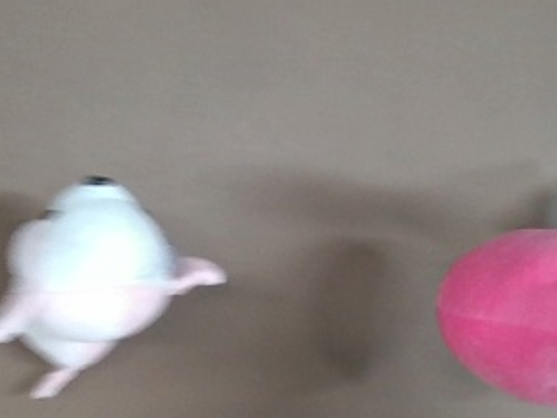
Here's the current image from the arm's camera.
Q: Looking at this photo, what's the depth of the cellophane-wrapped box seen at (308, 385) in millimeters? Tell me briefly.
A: I don't see the cellophane-wrapped box anywhere in the frame.
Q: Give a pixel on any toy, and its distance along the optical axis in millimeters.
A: (550, 320), 584 mm
